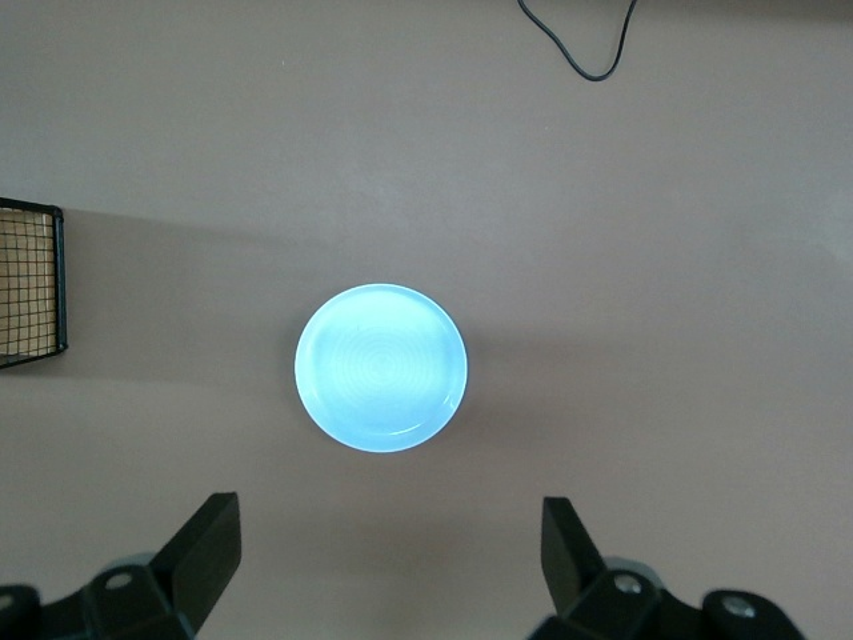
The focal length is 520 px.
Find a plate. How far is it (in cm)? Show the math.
Pixel: (380, 367)
Opposite edges: (295, 368), (467, 368)
Apparent size = 467 - 295 = 172 px
Real size ≈ 18.6 cm
Distance = focal length × real size / apparent size = 520 × 18.6 / 172 = 56.2 cm
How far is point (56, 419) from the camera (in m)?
0.572
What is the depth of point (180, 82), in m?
0.531
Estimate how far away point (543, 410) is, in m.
0.582
